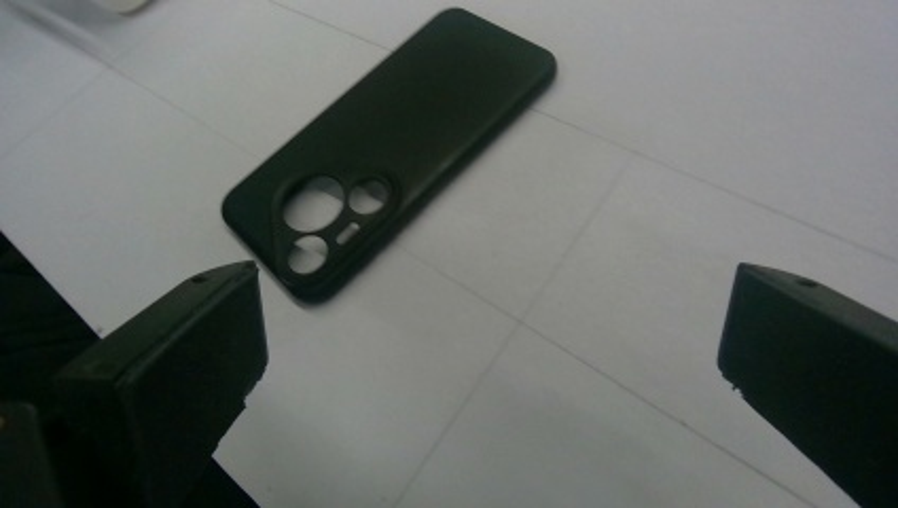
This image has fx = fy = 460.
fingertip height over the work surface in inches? ~2.7 in.
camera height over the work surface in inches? ~6.9 in.
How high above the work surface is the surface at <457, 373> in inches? ~0.0 in.
